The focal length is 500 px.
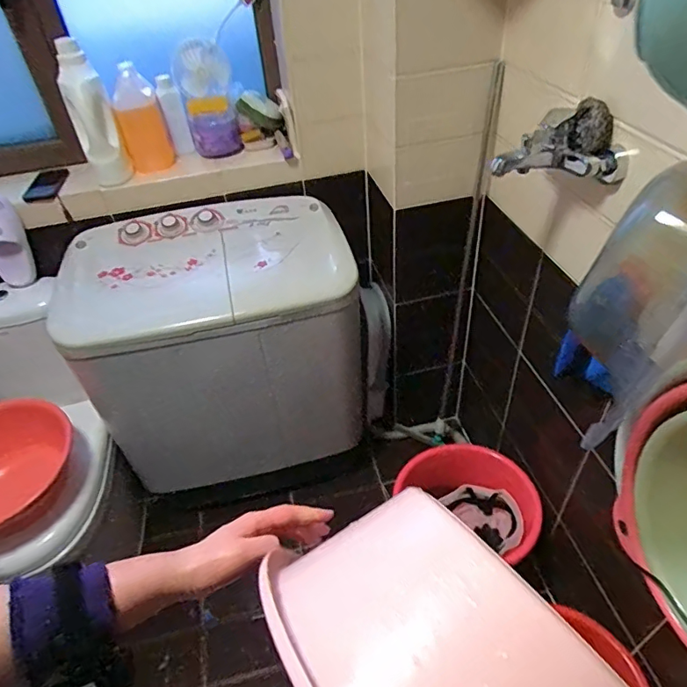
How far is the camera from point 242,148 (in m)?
1.428

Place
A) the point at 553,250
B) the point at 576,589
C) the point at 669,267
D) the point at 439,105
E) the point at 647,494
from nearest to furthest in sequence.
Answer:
the point at 647,494, the point at 669,267, the point at 553,250, the point at 439,105, the point at 576,589

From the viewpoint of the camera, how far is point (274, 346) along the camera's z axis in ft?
4.144

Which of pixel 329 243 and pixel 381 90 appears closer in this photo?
pixel 381 90

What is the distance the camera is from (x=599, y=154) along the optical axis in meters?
0.807

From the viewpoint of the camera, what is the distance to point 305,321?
1219 millimetres

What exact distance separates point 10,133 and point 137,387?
0.874 m

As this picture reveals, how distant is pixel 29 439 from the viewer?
132.9 centimetres

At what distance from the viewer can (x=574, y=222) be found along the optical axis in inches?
35.85

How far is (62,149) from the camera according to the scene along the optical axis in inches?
56.33

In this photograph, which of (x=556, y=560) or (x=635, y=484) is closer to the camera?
(x=635, y=484)

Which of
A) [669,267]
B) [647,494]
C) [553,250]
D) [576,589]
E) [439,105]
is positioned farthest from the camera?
[576,589]

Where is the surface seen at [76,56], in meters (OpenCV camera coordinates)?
(-0.633, -0.681, 1.197)

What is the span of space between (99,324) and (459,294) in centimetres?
99.5

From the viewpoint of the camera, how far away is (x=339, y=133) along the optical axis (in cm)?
135.5

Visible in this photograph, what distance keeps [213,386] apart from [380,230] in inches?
27.04

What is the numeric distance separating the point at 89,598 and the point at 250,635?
112.2 centimetres

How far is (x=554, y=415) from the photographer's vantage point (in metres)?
1.352

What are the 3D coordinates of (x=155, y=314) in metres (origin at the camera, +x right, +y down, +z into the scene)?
(-0.487, -0.076, 1.310)

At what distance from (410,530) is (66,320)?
1237mm

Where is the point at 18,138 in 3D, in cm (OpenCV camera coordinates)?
(-96.8, -61.2, 150.3)

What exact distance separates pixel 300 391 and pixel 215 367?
0.858ft
